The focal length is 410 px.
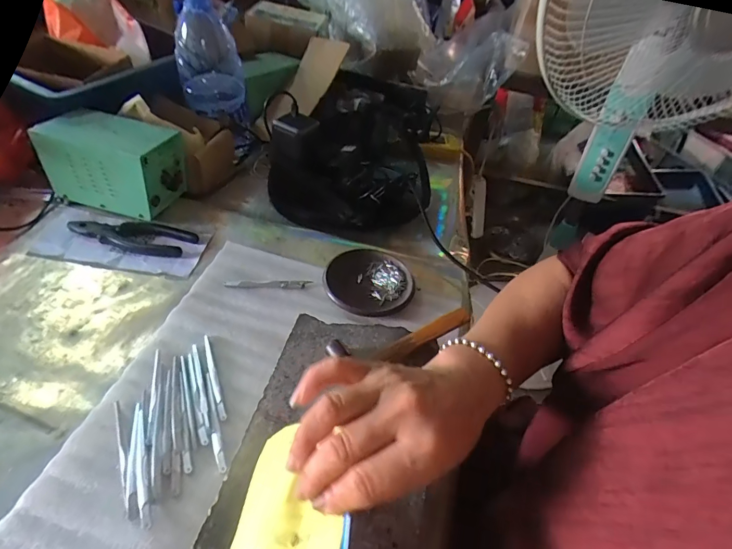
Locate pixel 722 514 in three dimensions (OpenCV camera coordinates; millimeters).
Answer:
(163, 110, 187)

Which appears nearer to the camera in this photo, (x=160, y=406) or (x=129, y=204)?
(x=160, y=406)

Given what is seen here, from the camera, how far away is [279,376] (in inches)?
14.49

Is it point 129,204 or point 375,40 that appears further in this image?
point 375,40

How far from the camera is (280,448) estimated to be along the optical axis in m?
0.298

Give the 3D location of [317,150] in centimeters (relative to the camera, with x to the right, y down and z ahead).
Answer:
(-7.7, -19.5, 64.2)

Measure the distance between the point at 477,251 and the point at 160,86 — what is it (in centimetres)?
105.5

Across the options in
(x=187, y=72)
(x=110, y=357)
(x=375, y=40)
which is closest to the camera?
(x=110, y=357)

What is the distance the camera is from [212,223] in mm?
588

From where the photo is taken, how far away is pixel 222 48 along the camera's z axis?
636 mm

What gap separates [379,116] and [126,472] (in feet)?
2.137

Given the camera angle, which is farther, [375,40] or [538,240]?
[538,240]

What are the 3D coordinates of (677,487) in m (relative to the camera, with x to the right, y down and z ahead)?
(0.156, 0.107, 0.204)

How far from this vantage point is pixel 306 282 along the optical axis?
524 mm

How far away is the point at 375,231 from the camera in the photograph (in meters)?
0.610

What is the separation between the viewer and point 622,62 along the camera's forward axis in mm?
565

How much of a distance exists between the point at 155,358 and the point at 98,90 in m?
0.449

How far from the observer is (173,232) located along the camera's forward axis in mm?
559

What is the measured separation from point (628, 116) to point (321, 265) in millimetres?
499

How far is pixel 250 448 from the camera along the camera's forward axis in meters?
0.320

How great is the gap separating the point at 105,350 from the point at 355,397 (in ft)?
1.100

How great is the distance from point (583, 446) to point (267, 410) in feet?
0.779

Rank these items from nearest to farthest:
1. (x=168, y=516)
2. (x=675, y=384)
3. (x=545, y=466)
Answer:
(x=675, y=384)
(x=545, y=466)
(x=168, y=516)
